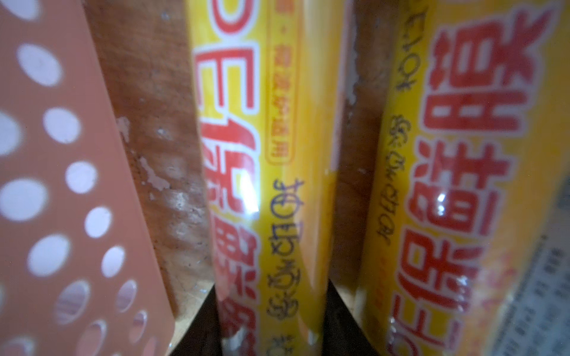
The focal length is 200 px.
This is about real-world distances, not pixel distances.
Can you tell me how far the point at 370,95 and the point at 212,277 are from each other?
0.107 meters

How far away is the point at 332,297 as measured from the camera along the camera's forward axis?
0.078 metres

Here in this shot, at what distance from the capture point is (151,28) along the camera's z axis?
0.071 metres

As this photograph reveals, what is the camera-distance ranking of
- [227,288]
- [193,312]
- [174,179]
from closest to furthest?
[227,288], [174,179], [193,312]

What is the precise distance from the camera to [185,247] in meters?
0.098

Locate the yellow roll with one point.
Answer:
(262, 184)

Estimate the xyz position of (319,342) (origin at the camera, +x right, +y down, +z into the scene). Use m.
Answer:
(0.014, 0.053, 0.068)

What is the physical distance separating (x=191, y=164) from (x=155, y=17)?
0.166 feet

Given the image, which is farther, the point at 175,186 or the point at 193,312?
the point at 193,312

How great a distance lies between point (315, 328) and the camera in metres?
0.065

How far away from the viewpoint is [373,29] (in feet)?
0.232

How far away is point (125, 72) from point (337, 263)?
11.8cm

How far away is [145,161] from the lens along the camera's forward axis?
0.281 feet

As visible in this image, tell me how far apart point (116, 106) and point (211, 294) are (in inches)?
3.08

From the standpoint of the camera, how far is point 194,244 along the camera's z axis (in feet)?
0.319

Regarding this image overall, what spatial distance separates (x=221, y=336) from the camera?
0.067 metres

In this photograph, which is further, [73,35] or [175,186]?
[175,186]

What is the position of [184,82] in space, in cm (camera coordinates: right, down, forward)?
(-3.6, -3.3, 7.7)
